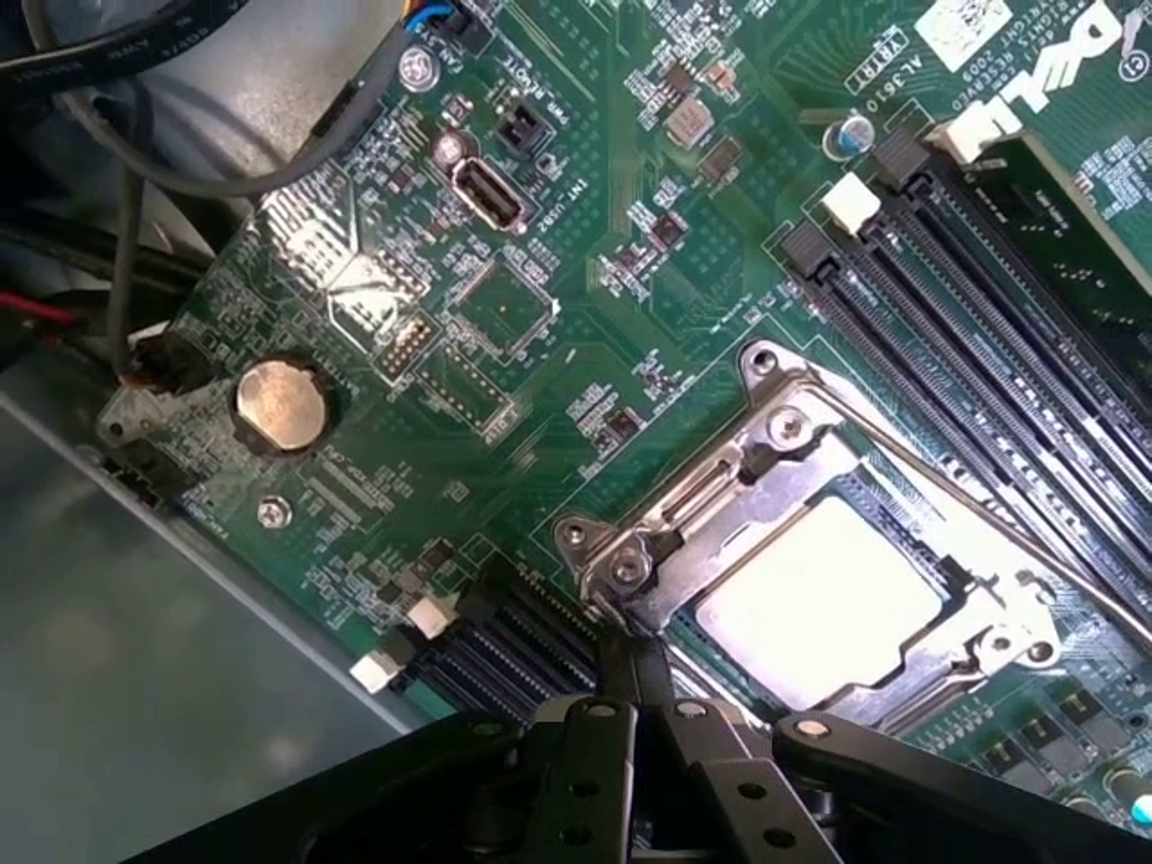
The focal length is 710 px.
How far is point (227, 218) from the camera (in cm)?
16.1
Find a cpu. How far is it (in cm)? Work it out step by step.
Location: (819, 596)
Edge pixels: (754, 678), (890, 542)
Size in pixels = sqrt((890 - 754)**2 + (678 - 542)**2) = 192 px
True size ~ 4.3 cm
Depth = focal length * true size / size in pixels = 710 * 4.3 / 192 = 15.9 cm
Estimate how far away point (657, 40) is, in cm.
13.1
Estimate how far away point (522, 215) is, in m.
0.13
